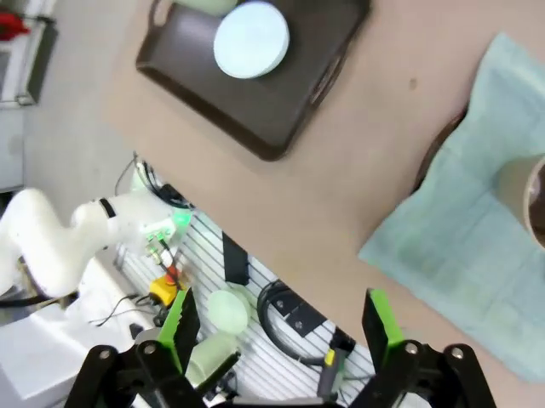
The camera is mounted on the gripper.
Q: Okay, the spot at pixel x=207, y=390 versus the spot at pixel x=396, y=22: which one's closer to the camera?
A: the spot at pixel x=396, y=22
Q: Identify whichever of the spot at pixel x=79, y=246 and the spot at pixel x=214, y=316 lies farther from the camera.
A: the spot at pixel x=214, y=316
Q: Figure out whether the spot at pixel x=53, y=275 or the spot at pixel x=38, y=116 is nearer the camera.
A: the spot at pixel x=53, y=275
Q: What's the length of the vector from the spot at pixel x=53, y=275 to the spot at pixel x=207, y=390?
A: approx. 38.8 centimeters
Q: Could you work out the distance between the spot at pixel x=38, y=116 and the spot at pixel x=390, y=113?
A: approx. 380.6 centimeters
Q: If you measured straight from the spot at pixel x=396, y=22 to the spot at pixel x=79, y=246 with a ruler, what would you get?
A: approx. 66.6 centimeters
